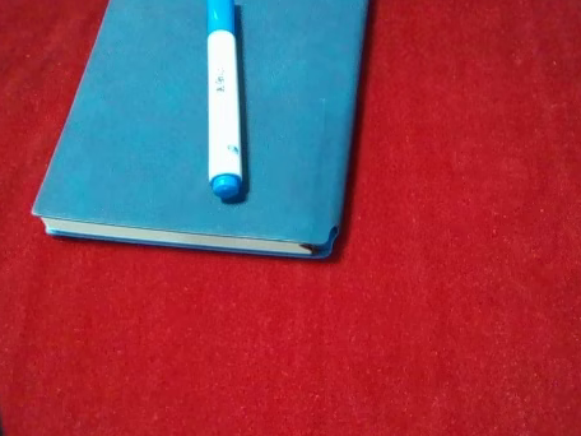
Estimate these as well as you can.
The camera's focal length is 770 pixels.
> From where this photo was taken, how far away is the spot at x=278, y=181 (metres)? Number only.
0.389
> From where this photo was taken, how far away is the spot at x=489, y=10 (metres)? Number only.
0.474
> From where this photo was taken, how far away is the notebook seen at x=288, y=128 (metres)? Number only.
0.409
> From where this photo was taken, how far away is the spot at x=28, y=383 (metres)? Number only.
0.351
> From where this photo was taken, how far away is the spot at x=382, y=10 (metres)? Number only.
0.477
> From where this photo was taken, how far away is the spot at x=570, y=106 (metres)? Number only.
0.430
